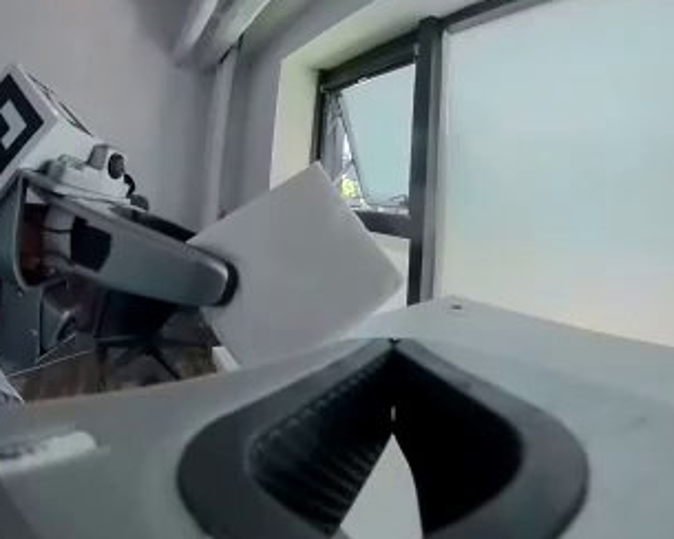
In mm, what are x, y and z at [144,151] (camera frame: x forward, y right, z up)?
(2272, -1459, 790)

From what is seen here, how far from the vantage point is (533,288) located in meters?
1.028

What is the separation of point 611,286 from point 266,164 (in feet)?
5.747

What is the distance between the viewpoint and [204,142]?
2.458m

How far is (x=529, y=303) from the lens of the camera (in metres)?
1.051

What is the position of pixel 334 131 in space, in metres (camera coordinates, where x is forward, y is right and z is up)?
(1.894, -0.030, 0.819)

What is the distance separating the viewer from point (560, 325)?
629 mm

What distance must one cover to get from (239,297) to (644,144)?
105.9 cm

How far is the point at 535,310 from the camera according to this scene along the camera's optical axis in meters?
1.033

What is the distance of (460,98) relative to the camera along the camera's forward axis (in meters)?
1.143

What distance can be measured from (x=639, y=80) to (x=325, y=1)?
1.397 m

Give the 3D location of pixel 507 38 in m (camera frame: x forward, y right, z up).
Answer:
(0.918, 0.618, 0.826)

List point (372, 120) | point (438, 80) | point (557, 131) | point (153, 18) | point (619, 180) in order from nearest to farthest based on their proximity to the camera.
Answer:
point (619, 180) → point (557, 131) → point (438, 80) → point (372, 120) → point (153, 18)

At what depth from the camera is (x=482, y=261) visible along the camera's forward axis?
1.183 m

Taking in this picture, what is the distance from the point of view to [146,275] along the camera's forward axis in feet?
0.558

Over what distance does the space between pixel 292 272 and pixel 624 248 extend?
1.009 meters

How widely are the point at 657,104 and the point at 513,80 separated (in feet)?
1.661

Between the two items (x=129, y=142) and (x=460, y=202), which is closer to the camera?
(x=460, y=202)

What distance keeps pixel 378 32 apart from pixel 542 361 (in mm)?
1454

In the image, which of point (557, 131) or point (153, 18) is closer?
point (557, 131)

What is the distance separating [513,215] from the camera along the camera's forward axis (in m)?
1.048

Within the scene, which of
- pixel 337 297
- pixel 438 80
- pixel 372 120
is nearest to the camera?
pixel 337 297

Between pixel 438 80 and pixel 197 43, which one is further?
pixel 197 43
